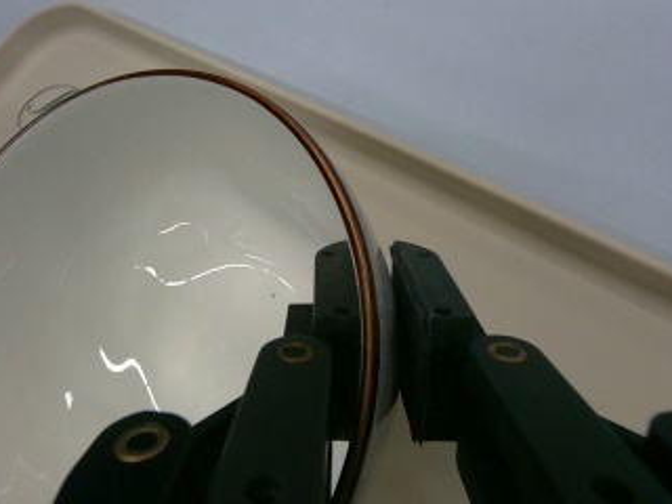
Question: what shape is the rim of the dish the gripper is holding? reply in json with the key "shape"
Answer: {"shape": "round"}

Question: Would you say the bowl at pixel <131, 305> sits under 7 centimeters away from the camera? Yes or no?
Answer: No.

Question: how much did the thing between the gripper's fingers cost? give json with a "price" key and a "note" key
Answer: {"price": null, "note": "can't tell the price from a photo"}

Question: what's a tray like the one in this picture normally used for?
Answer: it's normally used for carrying or holding things like food and dishes.

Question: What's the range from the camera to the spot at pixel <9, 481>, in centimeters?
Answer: About 12.0 centimeters.

